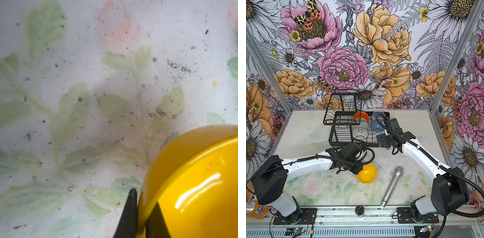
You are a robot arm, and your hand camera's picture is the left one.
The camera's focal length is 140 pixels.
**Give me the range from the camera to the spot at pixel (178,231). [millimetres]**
106 mm

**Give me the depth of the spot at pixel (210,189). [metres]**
0.107 m

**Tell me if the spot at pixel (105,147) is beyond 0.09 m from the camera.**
yep

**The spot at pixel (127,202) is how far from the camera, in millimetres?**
80 mm

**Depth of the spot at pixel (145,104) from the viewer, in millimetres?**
149 mm

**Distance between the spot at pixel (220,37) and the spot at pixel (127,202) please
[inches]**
7.8 in

